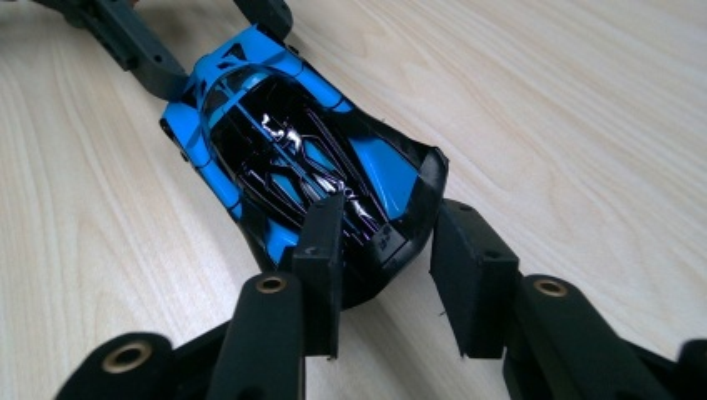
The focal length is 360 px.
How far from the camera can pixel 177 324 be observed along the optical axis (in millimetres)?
136

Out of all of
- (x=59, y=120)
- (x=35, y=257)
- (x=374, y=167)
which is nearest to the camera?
(x=374, y=167)

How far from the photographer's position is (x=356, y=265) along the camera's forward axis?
0.304ft

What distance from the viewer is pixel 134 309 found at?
140 mm

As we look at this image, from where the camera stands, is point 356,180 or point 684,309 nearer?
point 356,180

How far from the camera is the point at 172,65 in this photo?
14.7cm

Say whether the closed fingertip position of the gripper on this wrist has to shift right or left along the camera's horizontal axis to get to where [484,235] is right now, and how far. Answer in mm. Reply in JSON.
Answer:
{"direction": "right", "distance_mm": 20}

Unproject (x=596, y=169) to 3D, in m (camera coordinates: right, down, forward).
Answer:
(0.109, -0.014, 0.160)

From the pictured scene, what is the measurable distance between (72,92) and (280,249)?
0.648ft

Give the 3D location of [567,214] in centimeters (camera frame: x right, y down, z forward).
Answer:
(9.0, 0.5, 14.9)

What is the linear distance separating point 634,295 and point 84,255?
8.61 inches

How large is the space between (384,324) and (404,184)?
2.38 inches

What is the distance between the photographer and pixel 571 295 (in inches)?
2.54

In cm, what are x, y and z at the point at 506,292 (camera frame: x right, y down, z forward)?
(3.0, 1.8, 7.1)

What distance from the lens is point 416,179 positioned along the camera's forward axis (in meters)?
0.096

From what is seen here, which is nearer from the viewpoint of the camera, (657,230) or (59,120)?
(657,230)

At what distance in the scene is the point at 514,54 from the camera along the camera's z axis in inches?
8.05

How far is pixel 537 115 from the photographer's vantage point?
0.179 m

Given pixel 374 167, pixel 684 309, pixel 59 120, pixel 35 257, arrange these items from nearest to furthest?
1. pixel 374 167
2. pixel 684 309
3. pixel 35 257
4. pixel 59 120

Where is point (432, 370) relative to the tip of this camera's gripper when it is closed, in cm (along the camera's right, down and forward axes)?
(1.8, 4.9, 1.0)

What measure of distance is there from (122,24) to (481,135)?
0.160 meters

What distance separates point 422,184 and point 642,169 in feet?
0.417

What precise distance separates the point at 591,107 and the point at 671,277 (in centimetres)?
8.9

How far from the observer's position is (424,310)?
13.3cm

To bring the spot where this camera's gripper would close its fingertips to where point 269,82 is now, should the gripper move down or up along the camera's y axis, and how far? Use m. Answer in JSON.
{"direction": "up", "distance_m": 0.053}

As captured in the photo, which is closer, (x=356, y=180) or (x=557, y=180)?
(x=356, y=180)

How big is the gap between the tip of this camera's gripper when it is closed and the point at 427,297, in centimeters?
4.1
